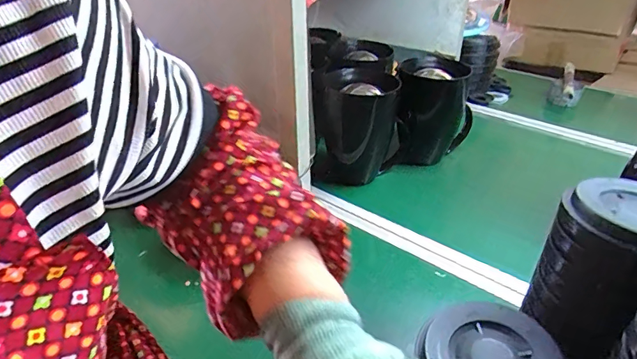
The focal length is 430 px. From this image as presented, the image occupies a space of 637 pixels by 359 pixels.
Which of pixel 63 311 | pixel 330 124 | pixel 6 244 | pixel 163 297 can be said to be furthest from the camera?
pixel 330 124

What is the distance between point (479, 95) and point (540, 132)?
0.221 m

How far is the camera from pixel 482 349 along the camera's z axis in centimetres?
37.2

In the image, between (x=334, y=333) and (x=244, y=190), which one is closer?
(x=334, y=333)

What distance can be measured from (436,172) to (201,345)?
0.551m

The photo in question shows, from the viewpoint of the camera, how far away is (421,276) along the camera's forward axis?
620mm

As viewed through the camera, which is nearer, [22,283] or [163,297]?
[22,283]

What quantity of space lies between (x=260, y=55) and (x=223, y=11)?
0.105 meters

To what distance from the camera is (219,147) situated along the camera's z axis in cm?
32.3

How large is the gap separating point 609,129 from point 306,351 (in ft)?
3.818

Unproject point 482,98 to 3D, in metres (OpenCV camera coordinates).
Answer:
(0.431, -0.212, 1.127)

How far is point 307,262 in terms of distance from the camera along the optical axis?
288 millimetres

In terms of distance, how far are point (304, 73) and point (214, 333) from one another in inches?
15.13

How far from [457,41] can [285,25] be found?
0.599m

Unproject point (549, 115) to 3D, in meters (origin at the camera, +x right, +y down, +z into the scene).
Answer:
(0.610, -0.170, 1.132)

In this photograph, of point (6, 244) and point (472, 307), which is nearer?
point (6, 244)

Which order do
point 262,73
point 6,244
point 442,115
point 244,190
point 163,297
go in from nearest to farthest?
point 6,244, point 244,190, point 163,297, point 262,73, point 442,115

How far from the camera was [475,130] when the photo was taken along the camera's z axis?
97.1cm

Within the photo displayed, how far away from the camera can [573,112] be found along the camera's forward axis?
1078mm

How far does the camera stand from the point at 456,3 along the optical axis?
0.987 m

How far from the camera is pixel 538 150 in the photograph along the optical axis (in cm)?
91.4

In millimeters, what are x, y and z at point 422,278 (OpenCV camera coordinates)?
(149, 141, 619)

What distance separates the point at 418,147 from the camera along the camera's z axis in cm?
89.7
